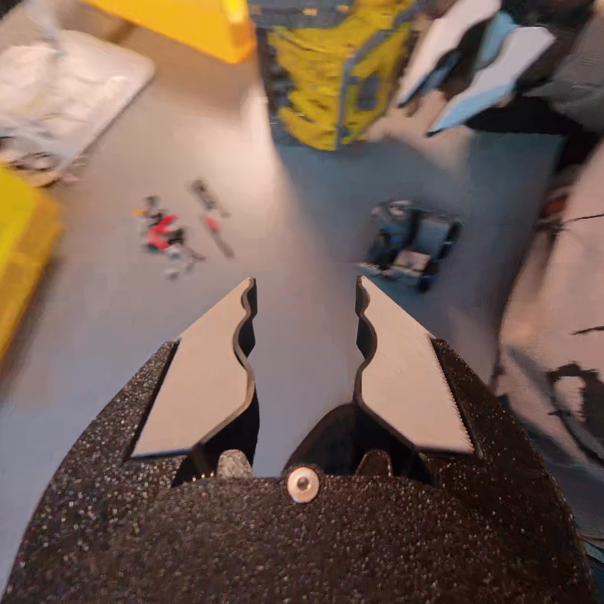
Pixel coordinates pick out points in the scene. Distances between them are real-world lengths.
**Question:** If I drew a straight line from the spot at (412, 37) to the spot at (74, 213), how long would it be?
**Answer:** 38.1 centimetres.

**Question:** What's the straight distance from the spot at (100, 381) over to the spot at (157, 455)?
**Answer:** 25.3 centimetres.

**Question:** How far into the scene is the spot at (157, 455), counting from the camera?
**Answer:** 6.1 centimetres.

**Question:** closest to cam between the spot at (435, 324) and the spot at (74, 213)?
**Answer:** The spot at (435, 324).

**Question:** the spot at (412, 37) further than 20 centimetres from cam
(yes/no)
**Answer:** Yes.

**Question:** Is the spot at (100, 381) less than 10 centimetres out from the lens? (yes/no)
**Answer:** No.

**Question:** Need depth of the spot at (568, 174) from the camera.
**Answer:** 31.7 centimetres.

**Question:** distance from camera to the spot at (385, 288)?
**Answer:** 28.0 centimetres.

